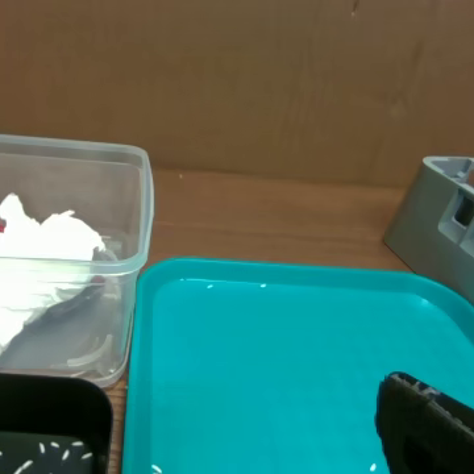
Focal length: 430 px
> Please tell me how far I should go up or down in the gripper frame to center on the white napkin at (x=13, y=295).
down by 91 mm
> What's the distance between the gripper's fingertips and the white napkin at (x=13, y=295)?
225 mm
